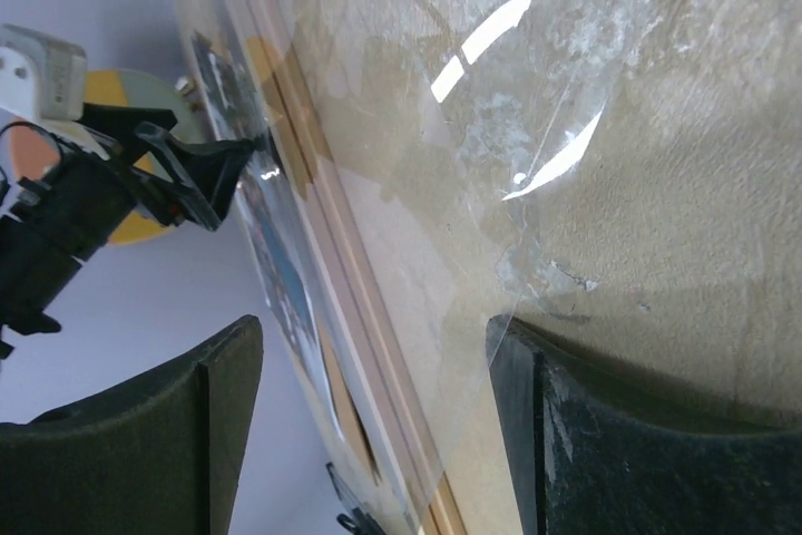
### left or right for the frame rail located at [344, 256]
left

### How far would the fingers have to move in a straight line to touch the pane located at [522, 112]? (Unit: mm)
74 mm

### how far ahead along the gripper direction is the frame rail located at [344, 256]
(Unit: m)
0.098 m

